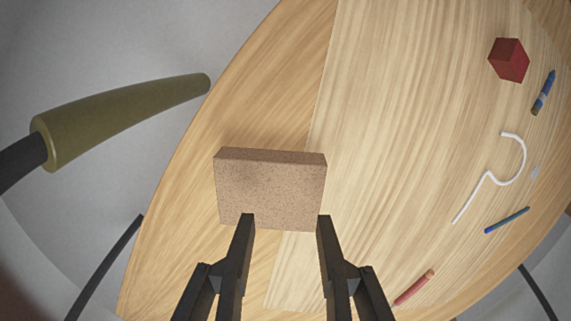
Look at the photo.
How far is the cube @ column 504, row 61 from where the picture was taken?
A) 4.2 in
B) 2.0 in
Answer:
A)
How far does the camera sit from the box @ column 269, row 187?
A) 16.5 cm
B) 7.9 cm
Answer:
A)
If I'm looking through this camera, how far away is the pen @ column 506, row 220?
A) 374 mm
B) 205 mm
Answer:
B)
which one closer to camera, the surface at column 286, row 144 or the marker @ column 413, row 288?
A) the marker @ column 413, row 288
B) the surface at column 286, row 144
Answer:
B)
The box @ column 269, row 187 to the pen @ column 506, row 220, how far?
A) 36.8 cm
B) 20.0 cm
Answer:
A)
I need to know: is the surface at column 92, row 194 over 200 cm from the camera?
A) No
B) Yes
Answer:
A)
